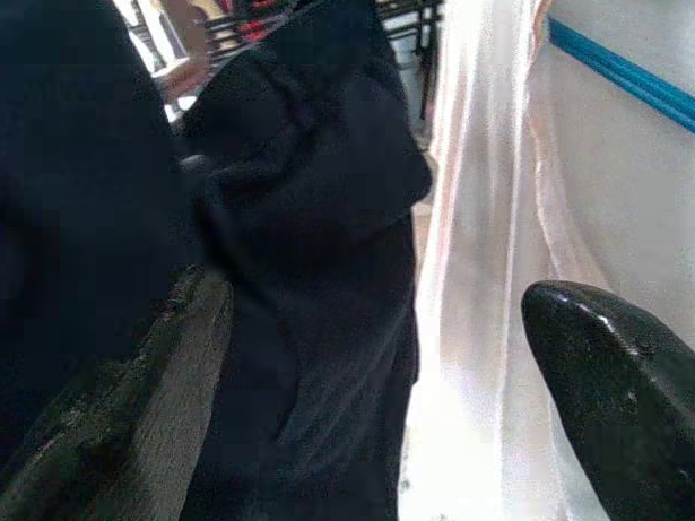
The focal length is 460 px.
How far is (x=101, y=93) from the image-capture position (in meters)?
0.096

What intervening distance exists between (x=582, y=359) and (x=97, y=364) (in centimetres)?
7.8

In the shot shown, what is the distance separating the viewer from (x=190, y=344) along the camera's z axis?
0.251 ft

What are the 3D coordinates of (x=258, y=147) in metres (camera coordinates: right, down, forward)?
(-0.027, -0.034, 0.137)

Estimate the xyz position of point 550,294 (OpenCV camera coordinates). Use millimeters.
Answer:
(41, 7, 91)

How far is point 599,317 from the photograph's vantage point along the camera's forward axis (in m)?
0.077

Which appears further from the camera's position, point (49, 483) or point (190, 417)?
point (190, 417)

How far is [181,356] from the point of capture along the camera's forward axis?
73mm

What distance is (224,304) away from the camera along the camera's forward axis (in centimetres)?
9.2

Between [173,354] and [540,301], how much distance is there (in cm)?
7.1

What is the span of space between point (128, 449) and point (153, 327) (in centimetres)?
1.9

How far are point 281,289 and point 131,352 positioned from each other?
74mm

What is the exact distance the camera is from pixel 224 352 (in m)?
0.096

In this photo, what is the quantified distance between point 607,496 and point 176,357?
0.233 ft

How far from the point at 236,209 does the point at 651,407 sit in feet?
0.341

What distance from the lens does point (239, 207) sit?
12.9cm

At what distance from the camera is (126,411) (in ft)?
0.198

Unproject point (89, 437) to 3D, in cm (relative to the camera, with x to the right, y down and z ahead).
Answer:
(-3.2, 2.2, 5.7)

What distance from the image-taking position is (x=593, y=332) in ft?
0.255

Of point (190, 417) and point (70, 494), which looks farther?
point (190, 417)
